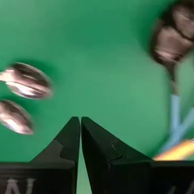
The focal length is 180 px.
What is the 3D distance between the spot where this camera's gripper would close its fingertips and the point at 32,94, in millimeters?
93

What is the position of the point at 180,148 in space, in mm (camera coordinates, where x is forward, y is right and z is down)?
(222, 95, 60)

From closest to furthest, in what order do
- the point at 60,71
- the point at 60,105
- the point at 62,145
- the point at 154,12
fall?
the point at 62,145 → the point at 154,12 → the point at 60,71 → the point at 60,105

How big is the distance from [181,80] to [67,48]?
119mm

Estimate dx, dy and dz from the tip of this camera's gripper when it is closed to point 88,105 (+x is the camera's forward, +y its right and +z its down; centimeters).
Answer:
(9.9, -0.2, -0.7)

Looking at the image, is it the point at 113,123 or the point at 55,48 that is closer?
the point at 55,48

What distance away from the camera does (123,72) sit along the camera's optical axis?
0.19m

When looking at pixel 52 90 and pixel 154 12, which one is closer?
pixel 154 12

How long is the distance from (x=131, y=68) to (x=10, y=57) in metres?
0.13

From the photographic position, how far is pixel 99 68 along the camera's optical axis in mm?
186

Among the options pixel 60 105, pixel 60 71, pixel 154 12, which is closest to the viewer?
pixel 154 12

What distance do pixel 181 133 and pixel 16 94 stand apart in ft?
0.66

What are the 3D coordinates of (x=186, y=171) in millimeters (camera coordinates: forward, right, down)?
(38, 18, 15)

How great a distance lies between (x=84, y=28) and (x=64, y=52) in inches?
1.20

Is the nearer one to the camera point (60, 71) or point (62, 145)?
point (62, 145)

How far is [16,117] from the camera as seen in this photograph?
19.7 centimetres

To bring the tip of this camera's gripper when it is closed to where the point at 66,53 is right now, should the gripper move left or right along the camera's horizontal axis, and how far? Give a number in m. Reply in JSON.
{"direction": "left", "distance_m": 0.023}

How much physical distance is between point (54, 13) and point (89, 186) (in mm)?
252

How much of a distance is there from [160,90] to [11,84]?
0.16 meters

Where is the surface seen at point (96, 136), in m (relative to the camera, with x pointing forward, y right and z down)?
(0.079, -0.001, 0.018)

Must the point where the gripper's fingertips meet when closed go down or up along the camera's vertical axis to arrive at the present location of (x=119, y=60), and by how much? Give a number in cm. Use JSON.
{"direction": "up", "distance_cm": 5.4}

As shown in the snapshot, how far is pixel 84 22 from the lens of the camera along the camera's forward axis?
165 mm

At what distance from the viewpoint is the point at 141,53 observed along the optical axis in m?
0.18

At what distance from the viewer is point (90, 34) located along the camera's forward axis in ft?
0.56

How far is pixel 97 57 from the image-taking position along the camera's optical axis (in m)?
0.18

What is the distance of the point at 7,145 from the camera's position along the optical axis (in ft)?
0.81

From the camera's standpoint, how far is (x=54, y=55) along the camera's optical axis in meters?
0.18
